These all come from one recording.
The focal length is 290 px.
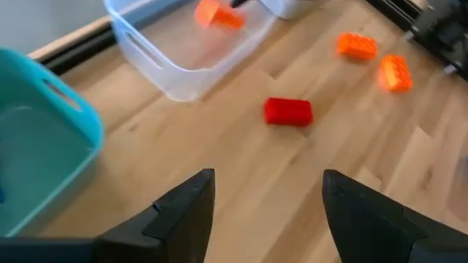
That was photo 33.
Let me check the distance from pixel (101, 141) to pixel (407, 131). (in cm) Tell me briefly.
About 45.2 cm.
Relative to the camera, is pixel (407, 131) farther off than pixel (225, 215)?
Yes
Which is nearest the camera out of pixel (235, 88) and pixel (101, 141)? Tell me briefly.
Pixel (101, 141) is closer to the camera.
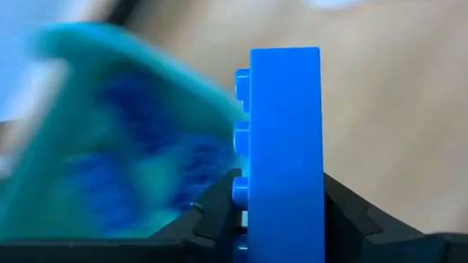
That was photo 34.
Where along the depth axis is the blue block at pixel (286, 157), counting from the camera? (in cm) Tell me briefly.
7.4 cm from the camera.
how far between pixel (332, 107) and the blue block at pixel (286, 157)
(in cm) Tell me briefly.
Looks like 17.3 cm.
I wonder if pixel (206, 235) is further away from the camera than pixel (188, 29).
No
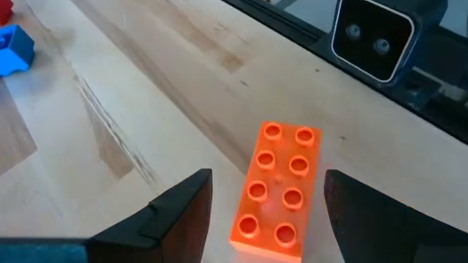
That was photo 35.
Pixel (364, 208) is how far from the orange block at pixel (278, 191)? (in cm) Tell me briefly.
I'd say 5.1 cm.
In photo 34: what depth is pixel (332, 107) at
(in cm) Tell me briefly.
It's about 23.1 cm away.
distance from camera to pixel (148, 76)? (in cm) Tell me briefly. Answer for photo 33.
Somewhere near 37.0 cm.
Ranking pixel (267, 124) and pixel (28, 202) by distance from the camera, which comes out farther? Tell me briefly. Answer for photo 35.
It's pixel (28, 202).
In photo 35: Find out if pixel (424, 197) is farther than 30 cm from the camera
No
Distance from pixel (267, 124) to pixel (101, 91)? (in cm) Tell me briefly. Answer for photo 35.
Approximately 14.4 cm.
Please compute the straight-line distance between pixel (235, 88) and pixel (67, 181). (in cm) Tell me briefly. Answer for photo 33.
I get 24.3 cm.
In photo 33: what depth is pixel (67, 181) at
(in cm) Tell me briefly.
Looks like 22.9 cm.
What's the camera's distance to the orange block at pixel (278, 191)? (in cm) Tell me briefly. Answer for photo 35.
12.7 cm, roughly.
